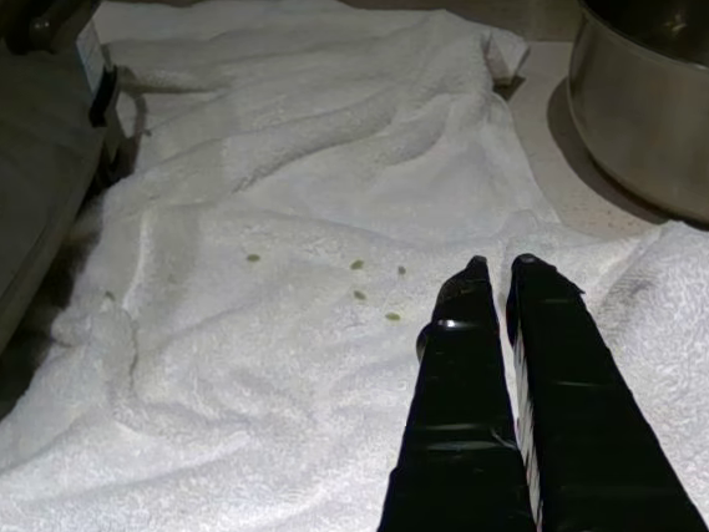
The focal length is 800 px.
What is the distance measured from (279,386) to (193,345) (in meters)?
0.05

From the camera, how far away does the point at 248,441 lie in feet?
1.23

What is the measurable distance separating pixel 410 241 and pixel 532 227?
75mm

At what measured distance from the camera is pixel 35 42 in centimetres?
39.9

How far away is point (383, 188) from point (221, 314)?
0.464ft

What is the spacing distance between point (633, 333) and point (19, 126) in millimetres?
293

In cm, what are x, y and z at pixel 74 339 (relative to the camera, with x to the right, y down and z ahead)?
(-14.2, 3.8, 42.7)

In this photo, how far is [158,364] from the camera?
41.5cm

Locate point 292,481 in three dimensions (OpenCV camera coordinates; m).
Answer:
(-0.027, 0.096, 0.358)

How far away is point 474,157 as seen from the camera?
21.29 inches

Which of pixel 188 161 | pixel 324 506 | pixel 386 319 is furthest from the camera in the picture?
pixel 188 161

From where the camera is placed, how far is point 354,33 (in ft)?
2.19

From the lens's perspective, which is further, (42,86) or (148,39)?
(148,39)

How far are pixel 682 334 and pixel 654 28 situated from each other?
13.26 inches

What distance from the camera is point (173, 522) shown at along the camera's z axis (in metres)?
0.34

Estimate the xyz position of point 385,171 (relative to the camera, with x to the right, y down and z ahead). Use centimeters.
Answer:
(2.2, -6.2, 53.3)

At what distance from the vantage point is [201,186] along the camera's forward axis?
0.52 m

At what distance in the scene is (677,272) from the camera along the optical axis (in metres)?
0.33

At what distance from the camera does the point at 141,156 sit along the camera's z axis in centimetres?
55.3

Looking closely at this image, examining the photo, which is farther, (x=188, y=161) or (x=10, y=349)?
(x=188, y=161)

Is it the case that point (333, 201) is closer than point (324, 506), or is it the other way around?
point (324, 506)

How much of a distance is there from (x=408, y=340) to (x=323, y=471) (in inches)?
3.52

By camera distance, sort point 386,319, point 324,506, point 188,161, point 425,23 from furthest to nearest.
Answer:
point 425,23, point 188,161, point 386,319, point 324,506
